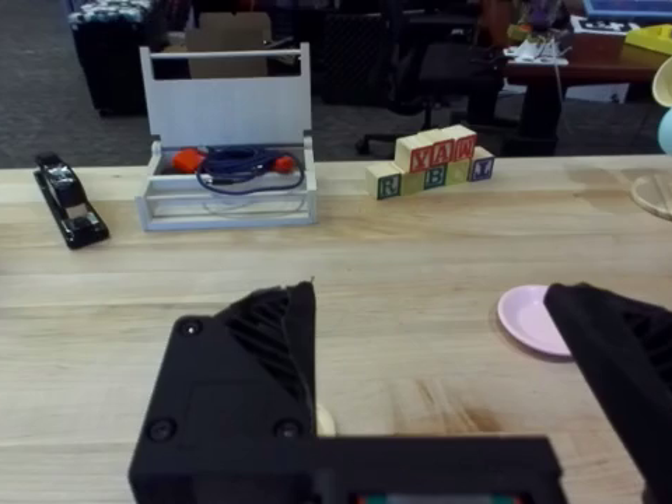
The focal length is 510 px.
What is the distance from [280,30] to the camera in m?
3.06

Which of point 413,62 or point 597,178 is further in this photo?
point 413,62

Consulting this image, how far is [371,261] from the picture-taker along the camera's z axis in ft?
1.60

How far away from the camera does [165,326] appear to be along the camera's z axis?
40.9 centimetres

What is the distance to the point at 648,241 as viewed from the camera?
518mm

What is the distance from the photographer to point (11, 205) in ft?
1.84

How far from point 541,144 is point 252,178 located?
124.1 cm

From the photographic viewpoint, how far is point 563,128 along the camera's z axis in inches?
115.54

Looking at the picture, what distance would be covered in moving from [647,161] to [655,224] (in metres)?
0.16

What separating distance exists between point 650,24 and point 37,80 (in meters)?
3.86

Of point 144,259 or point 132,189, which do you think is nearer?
point 144,259

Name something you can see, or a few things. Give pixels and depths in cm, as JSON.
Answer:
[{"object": "pink plate", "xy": [528, 321], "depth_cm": 41.8}]

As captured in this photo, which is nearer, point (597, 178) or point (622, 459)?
point (622, 459)

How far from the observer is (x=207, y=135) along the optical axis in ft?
1.92

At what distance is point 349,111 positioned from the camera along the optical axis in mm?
3168

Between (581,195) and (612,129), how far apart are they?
273.7cm

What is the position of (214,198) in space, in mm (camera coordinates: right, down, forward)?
(-123, -55, 513)

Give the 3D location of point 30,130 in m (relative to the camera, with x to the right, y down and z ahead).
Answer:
(-1.825, -0.722, 2.978)
